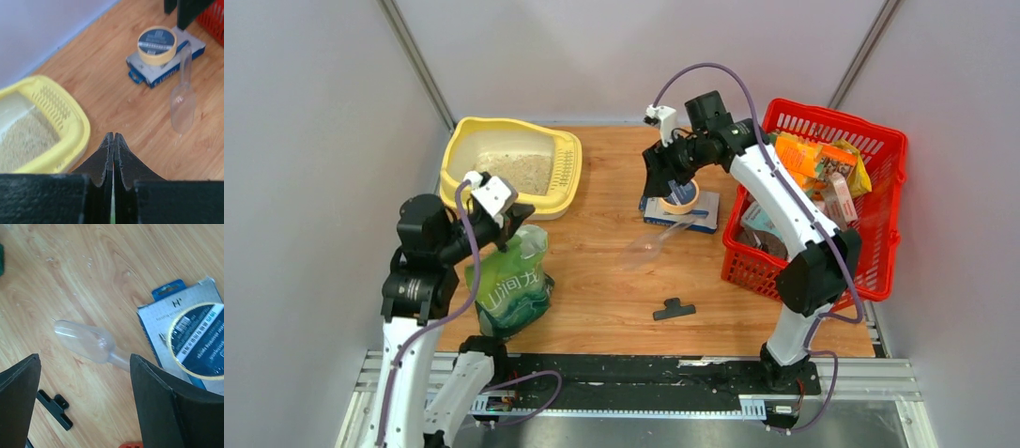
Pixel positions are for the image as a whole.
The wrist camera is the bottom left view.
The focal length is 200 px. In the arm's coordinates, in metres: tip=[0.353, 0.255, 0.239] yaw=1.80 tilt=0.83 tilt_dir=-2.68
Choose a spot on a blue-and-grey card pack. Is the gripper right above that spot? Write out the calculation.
Blue-and-grey card pack: at (178, 298)
Going straight down, the gripper lands at: (114, 335)
Offset right in the picture ≈ 0.102 m
Offset up in the picture ≈ 0.058 m
Picture right, in the arm's axes = (cos(yaw), sin(yaw)) = (cos(1.80), sin(1.80)) = (-0.227, 0.974)
Picture up, in the arm's axes = (-sin(yaw), cos(yaw)) = (-0.974, -0.227)
Move = offset right × picture right + offset up × picture up = 0.102 × (-0.227, 0.974) + 0.058 × (-0.974, -0.227) = (-0.080, 0.086) m
Target = tip + move = (0.353, 0.255) + (-0.080, 0.086) = (0.273, 0.341) m
Length of the move = √((-0.080)² + 0.086²) = 0.117 m
Lined up (within 0.02 m)? 0.117 ≥ 0.02, so no
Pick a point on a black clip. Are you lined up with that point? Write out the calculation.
Black clip: at (54, 408)
Going straight down, the gripper lands at: (114, 335)
Offset right in the picture ≈ -0.118 m
Offset up in the picture ≈ -0.148 m
Picture right, in the arm's axes = (cos(yaw), sin(yaw)) = (cos(1.80), sin(1.80)) = (-0.227, 0.974)
Picture up, in the arm's axes = (-sin(yaw), cos(yaw)) = (-0.974, -0.227)
Move = offset right × picture right + offset up × picture up = -0.118 × (-0.227, 0.974) + (-0.148) × (-0.974, -0.227) = (0.171, -0.081) m
Target = tip + move = (0.353, 0.255) + (0.171, -0.081) = (0.524, 0.174) m
Length of the move = √(0.171² + (-0.081)²) = 0.189 m
Lined up (within 0.02 m)? 0.189 ≥ 0.02, so no
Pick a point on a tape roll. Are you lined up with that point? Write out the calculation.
Tape roll: at (214, 340)
Going straight down, the gripper lands at: (114, 335)
Offset right in the picture ≈ 0.139 m
Offset up in the picture ≈ 0.000 m
Picture right, in the arm's axes = (cos(yaw), sin(yaw)) = (cos(1.80), sin(1.80)) = (-0.227, 0.974)
Picture up, in the arm's axes = (-sin(yaw), cos(yaw)) = (-0.974, -0.227)
Move = offset right × picture right + offset up × picture up = 0.139 × (-0.227, 0.974) + 0.000 × (-0.974, -0.227) = (-0.032, 0.135) m
Target = tip + move = (0.353, 0.255) + (-0.032, 0.135) = (0.321, 0.390) m
Length of the move = √((-0.032)² + 0.135²) = 0.139 m
Lined up (within 0.02 m)? 0.139 ≥ 0.02, so no
